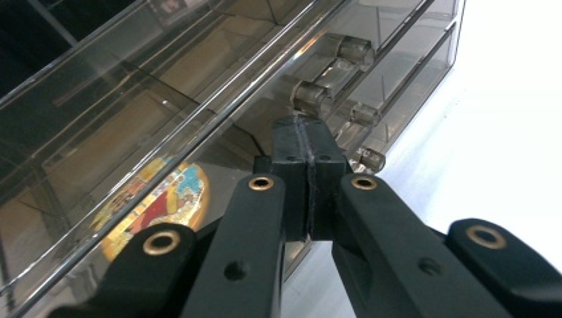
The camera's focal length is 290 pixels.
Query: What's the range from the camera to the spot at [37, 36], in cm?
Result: 111.8cm.
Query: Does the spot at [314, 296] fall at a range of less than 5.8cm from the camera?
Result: Nope.
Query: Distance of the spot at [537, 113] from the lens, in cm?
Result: 15.9cm.
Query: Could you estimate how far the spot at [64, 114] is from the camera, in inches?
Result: 6.3in.
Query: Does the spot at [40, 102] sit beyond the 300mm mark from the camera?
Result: Nope.
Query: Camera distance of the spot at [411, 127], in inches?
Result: 7.0in.
